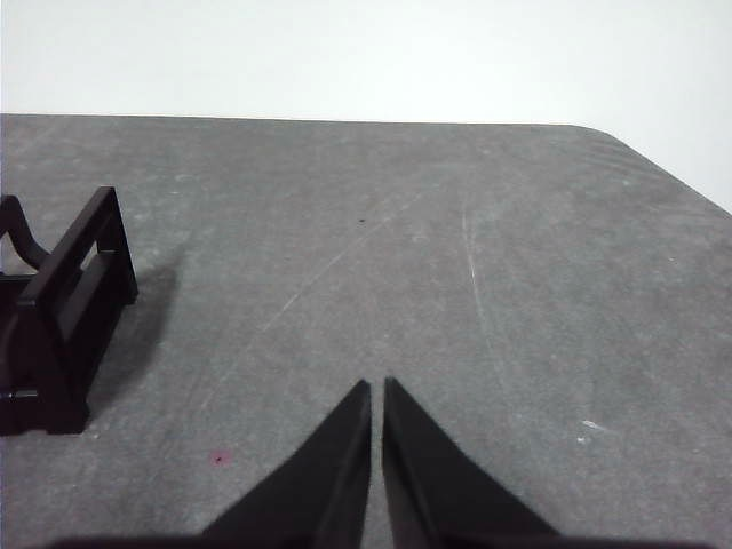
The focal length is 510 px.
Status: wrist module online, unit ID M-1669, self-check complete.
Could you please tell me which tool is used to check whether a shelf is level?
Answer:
A spirit level
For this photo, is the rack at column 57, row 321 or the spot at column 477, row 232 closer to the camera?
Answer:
The rack at column 57, row 321.
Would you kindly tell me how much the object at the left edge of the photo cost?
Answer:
Can't tell from the photo.
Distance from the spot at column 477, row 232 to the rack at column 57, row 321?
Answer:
Around 326 millimeters.
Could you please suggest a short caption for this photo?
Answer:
Gripper above a mostly empty tabletop
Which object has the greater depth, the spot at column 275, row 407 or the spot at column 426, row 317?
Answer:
The spot at column 426, row 317.
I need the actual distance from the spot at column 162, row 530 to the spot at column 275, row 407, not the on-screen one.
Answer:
Around 77 millimeters.
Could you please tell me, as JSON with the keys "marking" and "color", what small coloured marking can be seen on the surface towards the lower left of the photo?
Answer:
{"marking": "spot", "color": "pinkish red"}
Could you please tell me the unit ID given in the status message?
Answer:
The unit ID is M-1669.
